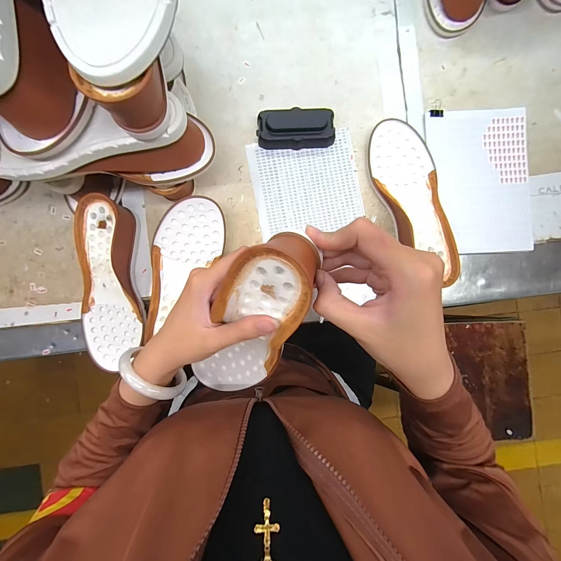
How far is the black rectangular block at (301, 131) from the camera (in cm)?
37.3
